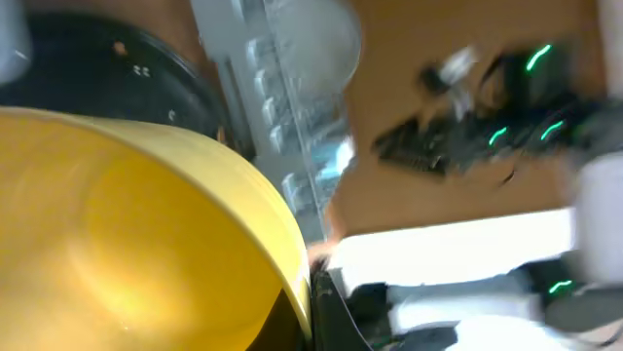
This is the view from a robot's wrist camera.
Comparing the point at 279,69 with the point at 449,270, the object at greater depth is the point at 449,270.
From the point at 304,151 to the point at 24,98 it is 0.31 metres.
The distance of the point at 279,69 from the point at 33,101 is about 0.28 metres.
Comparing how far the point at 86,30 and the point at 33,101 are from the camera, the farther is the point at 86,30.
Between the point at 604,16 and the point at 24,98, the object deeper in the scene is the point at 604,16.
